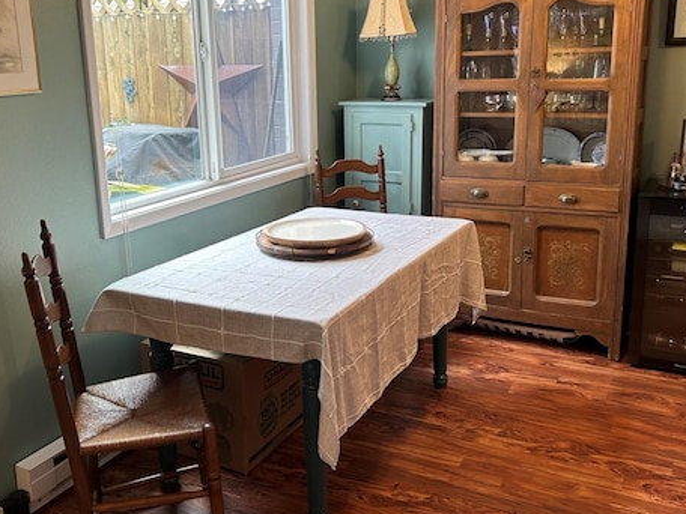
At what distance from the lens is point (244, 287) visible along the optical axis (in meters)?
2.22

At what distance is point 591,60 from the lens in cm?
335

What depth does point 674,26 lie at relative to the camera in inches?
135

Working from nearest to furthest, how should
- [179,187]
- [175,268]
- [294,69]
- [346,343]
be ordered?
[346,343]
[175,268]
[179,187]
[294,69]

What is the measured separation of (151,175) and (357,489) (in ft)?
4.95

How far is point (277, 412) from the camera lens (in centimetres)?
272

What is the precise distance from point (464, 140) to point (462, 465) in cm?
177

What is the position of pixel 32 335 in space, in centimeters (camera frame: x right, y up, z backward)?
(-103, -26, -233)

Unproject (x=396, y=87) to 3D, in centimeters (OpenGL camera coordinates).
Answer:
(31, 97, -401)

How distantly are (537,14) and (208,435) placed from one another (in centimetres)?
252

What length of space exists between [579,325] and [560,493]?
1289mm

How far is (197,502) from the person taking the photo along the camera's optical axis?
96.7 inches

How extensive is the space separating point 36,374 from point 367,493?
3.92 feet

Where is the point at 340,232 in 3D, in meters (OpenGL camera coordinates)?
(-0.01, 0.09, -2.64)

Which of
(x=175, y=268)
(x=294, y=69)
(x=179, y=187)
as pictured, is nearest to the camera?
(x=175, y=268)

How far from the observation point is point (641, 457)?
2678 millimetres

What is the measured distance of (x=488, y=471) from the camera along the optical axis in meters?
2.59

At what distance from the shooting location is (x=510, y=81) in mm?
3495

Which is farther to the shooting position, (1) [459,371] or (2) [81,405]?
(1) [459,371]

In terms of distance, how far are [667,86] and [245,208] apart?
7.16 feet

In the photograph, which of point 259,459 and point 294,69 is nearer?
point 259,459

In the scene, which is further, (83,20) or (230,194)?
(230,194)

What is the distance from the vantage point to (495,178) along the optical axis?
3.62 metres
